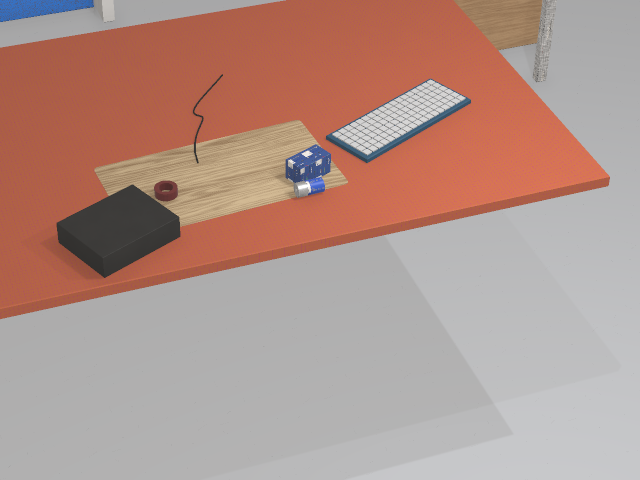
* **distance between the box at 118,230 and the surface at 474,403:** 5 feet
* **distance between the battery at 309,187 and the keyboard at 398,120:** 1 foot
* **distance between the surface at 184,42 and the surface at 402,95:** 2 feet
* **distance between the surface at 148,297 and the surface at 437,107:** 4 feet
